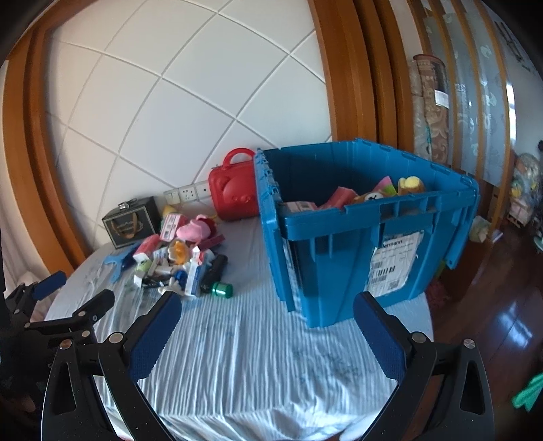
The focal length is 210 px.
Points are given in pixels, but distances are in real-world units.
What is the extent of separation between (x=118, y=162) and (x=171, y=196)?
1.111 feet

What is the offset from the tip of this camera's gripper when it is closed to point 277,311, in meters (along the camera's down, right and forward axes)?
(0.153, 0.022, 0.343)

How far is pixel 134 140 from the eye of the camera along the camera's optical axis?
0.762 meters

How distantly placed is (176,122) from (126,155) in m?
0.294

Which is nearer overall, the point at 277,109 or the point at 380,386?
the point at 380,386

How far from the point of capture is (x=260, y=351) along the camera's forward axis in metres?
0.385

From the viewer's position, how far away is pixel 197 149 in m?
0.856

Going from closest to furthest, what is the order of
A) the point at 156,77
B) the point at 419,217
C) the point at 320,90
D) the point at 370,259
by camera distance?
the point at 419,217 < the point at 370,259 < the point at 156,77 < the point at 320,90

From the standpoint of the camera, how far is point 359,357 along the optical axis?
33.0 centimetres

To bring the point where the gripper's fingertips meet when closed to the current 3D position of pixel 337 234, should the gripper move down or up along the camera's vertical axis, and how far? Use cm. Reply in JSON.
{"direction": "up", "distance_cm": 3.3}

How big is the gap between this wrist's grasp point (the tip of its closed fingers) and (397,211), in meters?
0.217

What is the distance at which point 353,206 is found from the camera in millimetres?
237

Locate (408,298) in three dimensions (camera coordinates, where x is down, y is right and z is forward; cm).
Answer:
(16.0, 34.0, 40.5)

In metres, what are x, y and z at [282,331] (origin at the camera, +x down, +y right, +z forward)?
(0.219, 0.032, 0.422)

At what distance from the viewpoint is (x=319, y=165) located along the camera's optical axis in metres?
0.752

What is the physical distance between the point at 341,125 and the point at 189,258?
32.59 inches

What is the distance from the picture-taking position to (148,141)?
0.783 meters

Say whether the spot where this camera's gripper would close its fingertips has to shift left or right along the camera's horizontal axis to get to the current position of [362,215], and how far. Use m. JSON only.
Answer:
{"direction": "right", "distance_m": 0.116}

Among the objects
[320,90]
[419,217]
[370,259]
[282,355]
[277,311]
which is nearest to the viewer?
[419,217]

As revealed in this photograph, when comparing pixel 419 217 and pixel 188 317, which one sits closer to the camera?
pixel 419 217

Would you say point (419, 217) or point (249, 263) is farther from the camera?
point (249, 263)

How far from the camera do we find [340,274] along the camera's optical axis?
0.313 meters

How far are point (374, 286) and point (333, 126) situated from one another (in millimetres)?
759

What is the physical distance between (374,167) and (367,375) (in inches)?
23.45

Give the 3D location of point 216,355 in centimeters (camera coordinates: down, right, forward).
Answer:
(26.6, -11.1, 38.4)

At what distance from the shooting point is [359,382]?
28.4 cm

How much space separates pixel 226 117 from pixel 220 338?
84.5 centimetres
